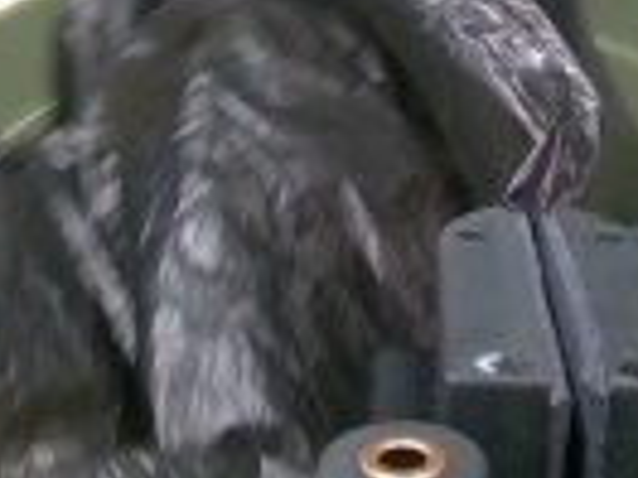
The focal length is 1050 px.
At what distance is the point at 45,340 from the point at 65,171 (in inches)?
1.37

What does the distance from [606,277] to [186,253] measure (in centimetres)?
8.6

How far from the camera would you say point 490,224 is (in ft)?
0.36

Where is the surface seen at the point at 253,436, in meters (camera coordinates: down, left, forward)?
(0.026, 0.008, 0.140)

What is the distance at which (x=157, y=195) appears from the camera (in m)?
0.17

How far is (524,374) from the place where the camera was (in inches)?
3.10

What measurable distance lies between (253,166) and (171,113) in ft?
0.07

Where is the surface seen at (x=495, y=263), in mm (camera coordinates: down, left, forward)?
(2, -17, 98)

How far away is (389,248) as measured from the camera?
0.532ft

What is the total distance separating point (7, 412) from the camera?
151mm

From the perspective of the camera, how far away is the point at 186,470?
0.447 ft

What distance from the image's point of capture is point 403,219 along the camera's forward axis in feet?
0.54

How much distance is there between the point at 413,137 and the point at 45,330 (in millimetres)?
66

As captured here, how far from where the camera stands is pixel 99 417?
0.16 metres

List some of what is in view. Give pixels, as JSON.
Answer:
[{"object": "bag", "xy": [297, 118]}]
